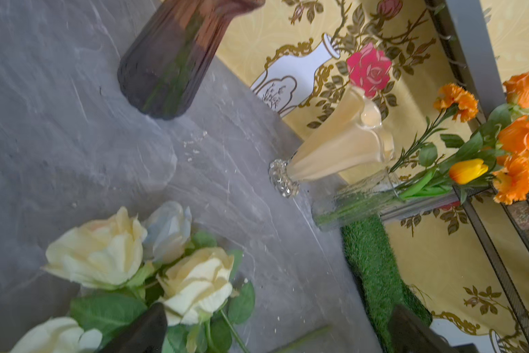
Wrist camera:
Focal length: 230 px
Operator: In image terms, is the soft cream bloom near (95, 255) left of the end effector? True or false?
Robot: True.
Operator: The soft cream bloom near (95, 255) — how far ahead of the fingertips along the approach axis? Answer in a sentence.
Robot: The approach depth from the fingertips to the soft cream bloom near (95, 255) is about 67 millimetres.
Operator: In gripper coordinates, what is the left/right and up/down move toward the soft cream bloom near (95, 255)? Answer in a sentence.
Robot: The in-plane displacement from the gripper axis to the soft cream bloom near (95, 255) amounts to 132 millimetres to the left and 31 millimetres down.
